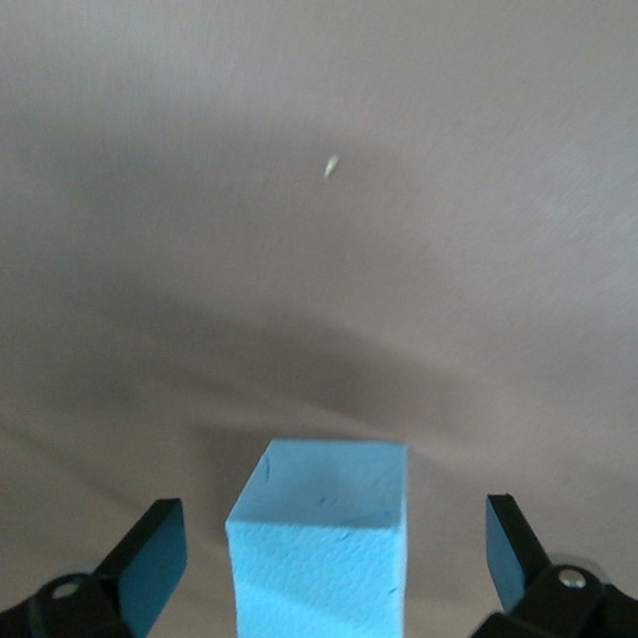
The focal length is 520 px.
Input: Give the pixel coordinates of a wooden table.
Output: not in the image
